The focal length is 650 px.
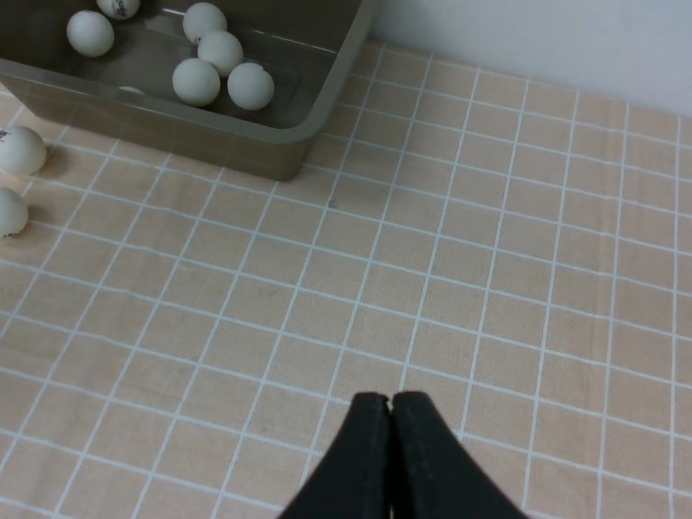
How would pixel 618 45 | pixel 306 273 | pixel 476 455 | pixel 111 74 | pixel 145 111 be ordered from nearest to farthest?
1. pixel 476 455
2. pixel 145 111
3. pixel 306 273
4. pixel 618 45
5. pixel 111 74

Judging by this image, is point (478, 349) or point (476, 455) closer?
point (476, 455)

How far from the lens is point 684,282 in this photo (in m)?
0.513

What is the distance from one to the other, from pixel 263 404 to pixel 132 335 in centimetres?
11.0

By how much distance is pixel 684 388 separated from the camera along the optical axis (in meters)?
0.467

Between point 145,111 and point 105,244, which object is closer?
point 145,111

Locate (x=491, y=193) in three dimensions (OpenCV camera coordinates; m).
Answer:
(0.124, -0.056, 0.554)

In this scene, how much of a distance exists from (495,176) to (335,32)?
0.686 ft

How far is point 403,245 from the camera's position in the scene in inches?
20.70

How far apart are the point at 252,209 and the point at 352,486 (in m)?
0.470

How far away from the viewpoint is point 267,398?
45.7cm

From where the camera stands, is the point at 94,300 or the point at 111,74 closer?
the point at 94,300

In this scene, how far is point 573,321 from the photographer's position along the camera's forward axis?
0.493m

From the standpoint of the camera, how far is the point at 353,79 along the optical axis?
24.49 inches

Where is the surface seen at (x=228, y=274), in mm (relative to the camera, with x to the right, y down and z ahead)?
(-90, 12, 508)

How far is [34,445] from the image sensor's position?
1.438 feet

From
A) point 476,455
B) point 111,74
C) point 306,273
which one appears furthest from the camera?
point 111,74

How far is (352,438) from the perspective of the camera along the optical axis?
9.5 centimetres

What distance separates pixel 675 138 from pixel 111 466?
540 millimetres

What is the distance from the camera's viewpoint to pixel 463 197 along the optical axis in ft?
1.811

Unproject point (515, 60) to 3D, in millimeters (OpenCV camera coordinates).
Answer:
(162, -190, 624)

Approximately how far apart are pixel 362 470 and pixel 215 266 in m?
0.438

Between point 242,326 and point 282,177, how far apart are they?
135 mm
